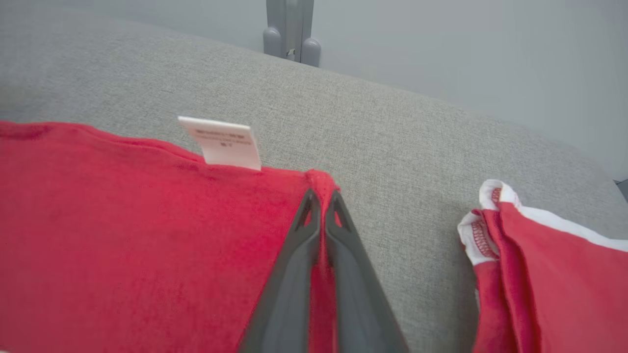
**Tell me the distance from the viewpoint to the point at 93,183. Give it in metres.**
0.148 metres

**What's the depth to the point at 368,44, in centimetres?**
48.5 centimetres

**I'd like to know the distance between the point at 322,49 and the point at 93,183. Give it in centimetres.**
49.1 centimetres

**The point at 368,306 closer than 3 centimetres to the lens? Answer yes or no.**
no

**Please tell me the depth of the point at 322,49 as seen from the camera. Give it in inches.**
20.5 inches

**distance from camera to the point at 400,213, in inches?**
6.8 inches

